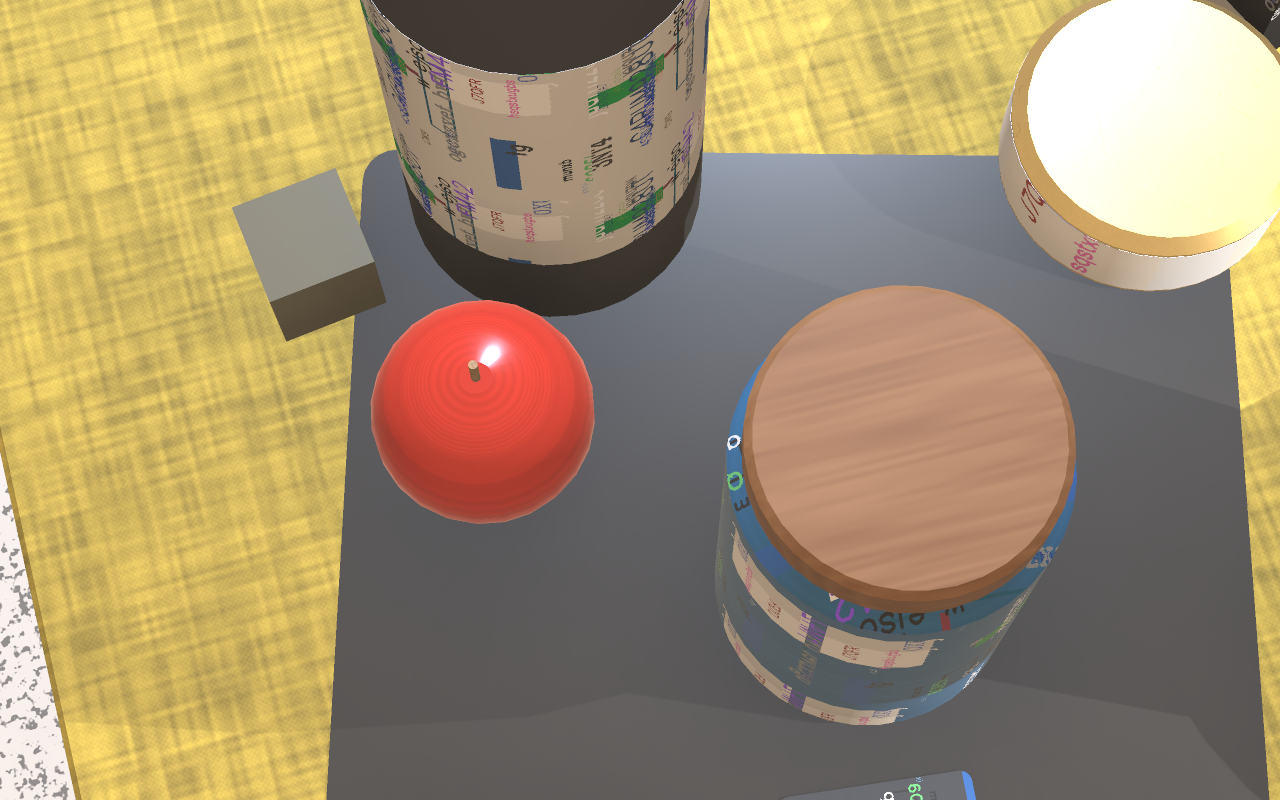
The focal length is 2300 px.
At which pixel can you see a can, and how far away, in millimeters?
[1145, 141], 658 millimeters

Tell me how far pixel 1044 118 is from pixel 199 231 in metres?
0.251

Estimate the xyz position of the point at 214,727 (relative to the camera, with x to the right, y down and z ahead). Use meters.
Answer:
(-0.118, 0.091, 0.640)

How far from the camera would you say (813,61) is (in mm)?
706

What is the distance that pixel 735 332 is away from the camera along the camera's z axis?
0.677m

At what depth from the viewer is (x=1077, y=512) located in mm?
658

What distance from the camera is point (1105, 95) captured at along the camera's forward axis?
2.174 ft

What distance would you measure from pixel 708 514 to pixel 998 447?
0.150m

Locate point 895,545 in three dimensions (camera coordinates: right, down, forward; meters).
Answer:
(0.057, 0.033, 0.517)

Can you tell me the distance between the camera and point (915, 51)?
0.707m

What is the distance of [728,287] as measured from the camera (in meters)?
0.682

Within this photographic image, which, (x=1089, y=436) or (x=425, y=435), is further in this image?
(x=1089, y=436)

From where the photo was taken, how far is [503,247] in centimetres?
63.3

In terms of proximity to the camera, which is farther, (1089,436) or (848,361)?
(1089,436)

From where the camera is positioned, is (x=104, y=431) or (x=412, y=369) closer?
(x=412, y=369)

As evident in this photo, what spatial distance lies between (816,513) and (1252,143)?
21.7 cm

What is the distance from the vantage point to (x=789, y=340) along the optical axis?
533 millimetres

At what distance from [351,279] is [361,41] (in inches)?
3.67
